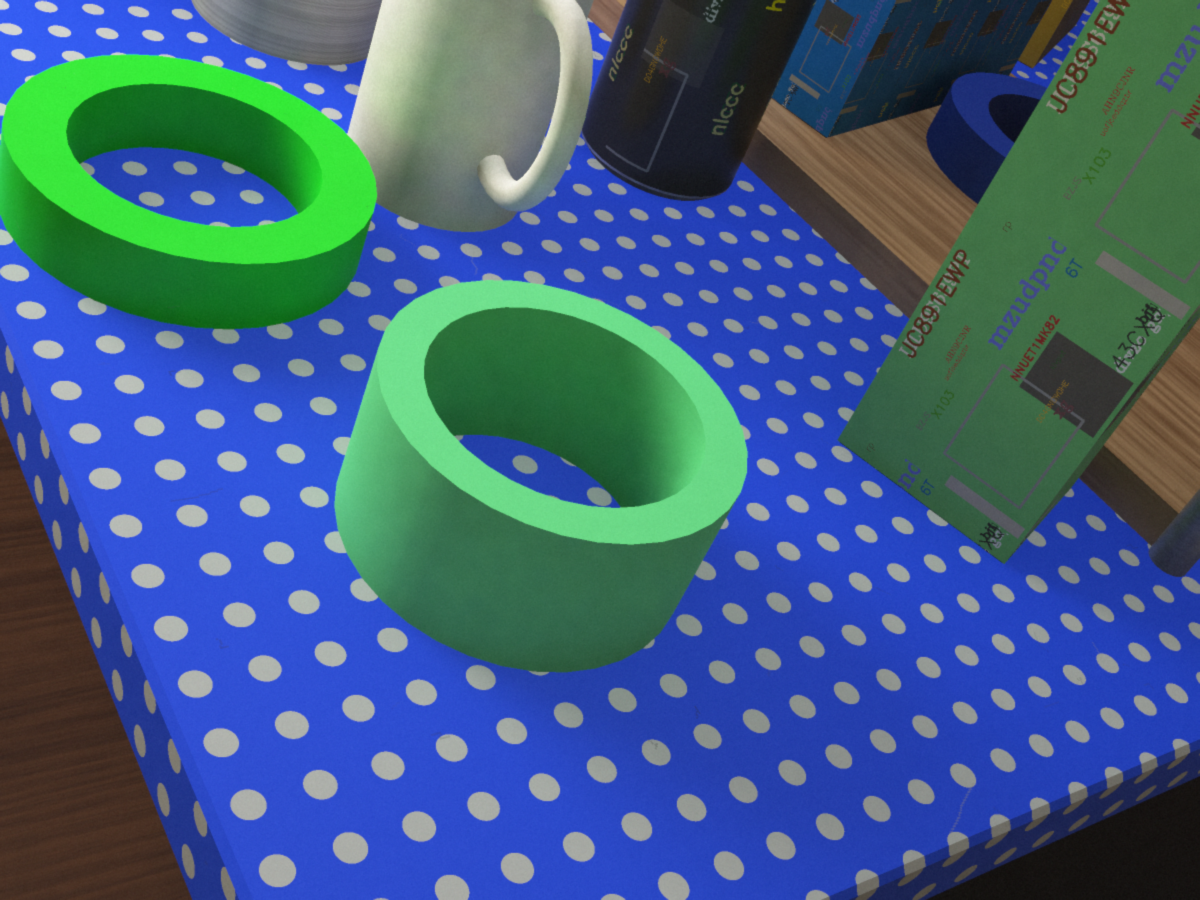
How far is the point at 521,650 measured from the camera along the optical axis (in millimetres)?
356

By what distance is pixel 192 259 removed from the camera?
399mm

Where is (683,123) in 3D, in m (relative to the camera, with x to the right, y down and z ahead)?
(0.031, -0.123, 0.541)

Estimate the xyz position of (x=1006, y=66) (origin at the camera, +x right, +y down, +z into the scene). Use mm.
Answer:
(204, -193, 722)

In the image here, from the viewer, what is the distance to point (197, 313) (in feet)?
1.350

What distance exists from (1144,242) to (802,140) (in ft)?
0.763

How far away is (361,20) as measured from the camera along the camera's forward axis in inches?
21.63

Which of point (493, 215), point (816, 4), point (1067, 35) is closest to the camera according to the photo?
point (493, 215)

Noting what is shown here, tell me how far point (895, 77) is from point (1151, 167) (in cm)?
25.4

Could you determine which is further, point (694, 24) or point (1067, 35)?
point (1067, 35)

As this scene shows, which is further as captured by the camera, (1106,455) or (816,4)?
(816,4)

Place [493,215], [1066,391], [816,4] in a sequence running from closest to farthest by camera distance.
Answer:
1. [1066,391]
2. [493,215]
3. [816,4]

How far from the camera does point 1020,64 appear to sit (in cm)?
82.8

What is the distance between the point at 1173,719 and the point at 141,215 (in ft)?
1.109

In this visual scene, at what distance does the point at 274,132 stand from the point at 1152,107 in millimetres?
269

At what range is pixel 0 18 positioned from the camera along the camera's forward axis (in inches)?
19.69

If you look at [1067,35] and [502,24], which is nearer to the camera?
[502,24]

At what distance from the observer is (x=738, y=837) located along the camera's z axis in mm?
345

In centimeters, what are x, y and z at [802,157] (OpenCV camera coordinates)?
(8.4, -12.2, 59.8)

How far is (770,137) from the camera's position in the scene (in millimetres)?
602

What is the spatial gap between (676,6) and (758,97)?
1.94 inches

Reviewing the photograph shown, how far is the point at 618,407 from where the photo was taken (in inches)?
16.12

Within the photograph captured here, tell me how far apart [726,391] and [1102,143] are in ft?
0.474
